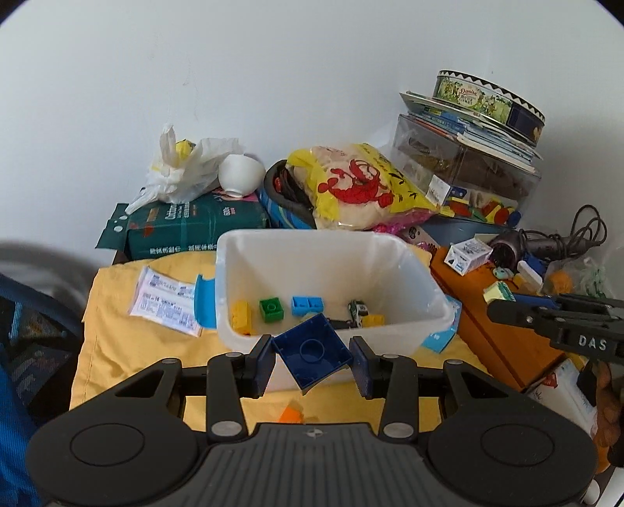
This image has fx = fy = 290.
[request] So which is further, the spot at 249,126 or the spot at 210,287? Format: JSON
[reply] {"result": "spot at 249,126"}
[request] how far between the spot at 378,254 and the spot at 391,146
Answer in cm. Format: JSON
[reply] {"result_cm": 38.8}
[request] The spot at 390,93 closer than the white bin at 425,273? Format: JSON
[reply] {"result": false}
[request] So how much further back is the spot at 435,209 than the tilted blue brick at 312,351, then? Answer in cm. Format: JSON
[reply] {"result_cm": 36.8}
